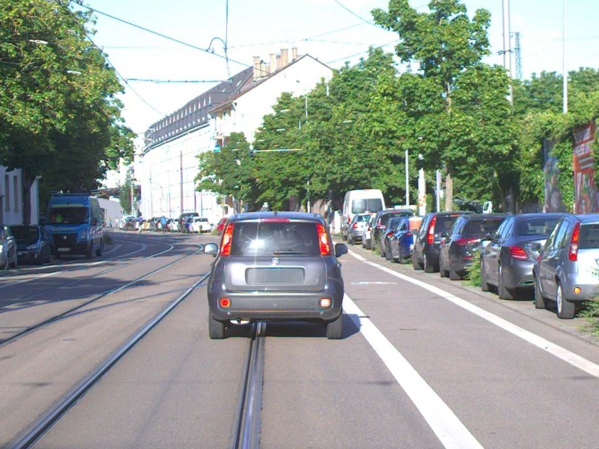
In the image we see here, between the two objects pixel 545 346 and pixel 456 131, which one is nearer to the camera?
pixel 545 346

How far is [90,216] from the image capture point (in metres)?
70.7

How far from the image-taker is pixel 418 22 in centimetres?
4806

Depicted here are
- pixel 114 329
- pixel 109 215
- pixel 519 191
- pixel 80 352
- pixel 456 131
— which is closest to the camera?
pixel 80 352

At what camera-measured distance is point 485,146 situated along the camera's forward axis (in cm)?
4879

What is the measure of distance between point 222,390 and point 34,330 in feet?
28.6

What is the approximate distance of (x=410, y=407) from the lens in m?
13.5

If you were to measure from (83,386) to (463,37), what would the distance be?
32923mm

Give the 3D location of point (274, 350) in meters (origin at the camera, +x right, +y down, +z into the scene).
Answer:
(-0.27, 1.37, 18.63)

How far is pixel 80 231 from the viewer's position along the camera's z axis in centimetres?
6808

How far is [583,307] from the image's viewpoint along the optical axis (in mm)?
23802

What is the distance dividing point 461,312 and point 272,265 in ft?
24.5

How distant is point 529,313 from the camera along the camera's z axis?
26.0 meters

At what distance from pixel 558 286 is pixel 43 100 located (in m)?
30.1

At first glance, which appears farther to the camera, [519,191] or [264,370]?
[519,191]

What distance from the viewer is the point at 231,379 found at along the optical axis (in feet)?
51.2

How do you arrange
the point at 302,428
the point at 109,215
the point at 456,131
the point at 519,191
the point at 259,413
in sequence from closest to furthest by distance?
the point at 302,428
the point at 259,413
the point at 456,131
the point at 519,191
the point at 109,215

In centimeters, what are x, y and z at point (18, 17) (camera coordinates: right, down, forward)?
(-831, -608, 5040)

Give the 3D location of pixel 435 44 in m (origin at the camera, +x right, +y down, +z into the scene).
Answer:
(3.84, -5.05, 48.29)

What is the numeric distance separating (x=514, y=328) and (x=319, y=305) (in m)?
4.32

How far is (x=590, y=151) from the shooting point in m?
42.7

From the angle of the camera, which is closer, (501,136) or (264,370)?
(264,370)

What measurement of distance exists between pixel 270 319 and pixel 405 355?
178 cm
